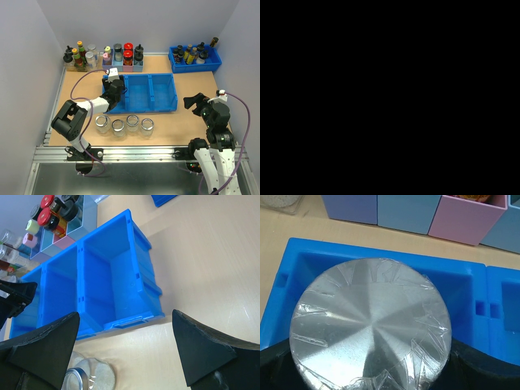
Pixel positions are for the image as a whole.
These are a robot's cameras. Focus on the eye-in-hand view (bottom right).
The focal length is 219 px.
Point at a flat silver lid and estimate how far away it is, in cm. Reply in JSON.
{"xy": [372, 339], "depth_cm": 8.6}
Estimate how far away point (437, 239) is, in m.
0.304
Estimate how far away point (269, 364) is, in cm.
7.8
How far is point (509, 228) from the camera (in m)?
0.262
